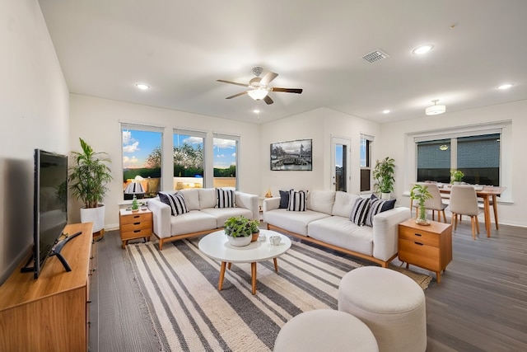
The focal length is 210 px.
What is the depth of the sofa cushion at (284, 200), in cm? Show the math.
Edge pixels: (284, 190), (284, 208)
Actual span ≈ 36.2 cm
Span in pixels = 208 - 190 = 18 px
Distance from the camera = focal length * actual span / span in pixels = 210 * 36.2 / 18 = 422.3 cm
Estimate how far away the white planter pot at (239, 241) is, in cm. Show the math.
Edge pixels: (228, 241), (251, 240)
Actual span ≈ 25.8 cm
Span in pixels = sqrt((251 - 228)^2 + (241 - 240)^2) = 23 px
Distance from the camera = focal length * actual span / span in pixels = 210 * 25.8 / 23 = 235.6 cm
